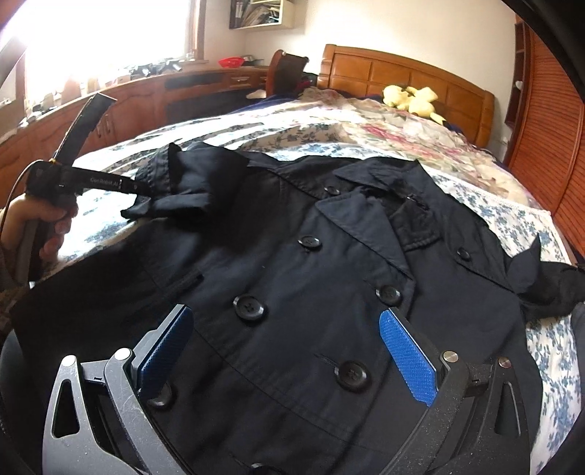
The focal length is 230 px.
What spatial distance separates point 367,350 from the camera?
0.148 metres

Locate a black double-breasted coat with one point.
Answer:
(293, 277)

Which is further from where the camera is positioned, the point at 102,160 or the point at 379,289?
the point at 102,160

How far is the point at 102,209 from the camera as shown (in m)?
0.272

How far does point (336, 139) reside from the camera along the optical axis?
1.941 ft

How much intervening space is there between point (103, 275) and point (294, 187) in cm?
27.5

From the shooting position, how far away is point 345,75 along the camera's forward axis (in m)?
1.403

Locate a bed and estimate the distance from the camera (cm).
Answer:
(474, 205), 39.7 cm

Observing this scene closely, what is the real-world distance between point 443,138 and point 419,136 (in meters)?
0.239

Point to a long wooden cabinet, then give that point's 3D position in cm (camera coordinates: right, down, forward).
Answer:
(154, 98), at (-72.3, -78.3, 88.2)

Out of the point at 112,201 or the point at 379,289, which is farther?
the point at 112,201

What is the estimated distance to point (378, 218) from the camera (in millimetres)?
289

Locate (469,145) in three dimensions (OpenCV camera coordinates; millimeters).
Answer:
(1202, -635, 1013)

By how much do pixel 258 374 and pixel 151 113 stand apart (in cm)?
133.1

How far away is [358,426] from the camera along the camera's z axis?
98 millimetres

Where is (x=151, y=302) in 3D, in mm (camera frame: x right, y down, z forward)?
(-110, 49, 154)

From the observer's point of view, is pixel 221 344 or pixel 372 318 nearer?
pixel 221 344

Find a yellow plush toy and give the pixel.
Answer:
(412, 97)

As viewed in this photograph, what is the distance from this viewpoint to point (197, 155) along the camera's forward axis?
0.853 feet

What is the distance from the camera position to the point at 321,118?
2.871 ft

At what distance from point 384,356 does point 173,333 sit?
145 mm
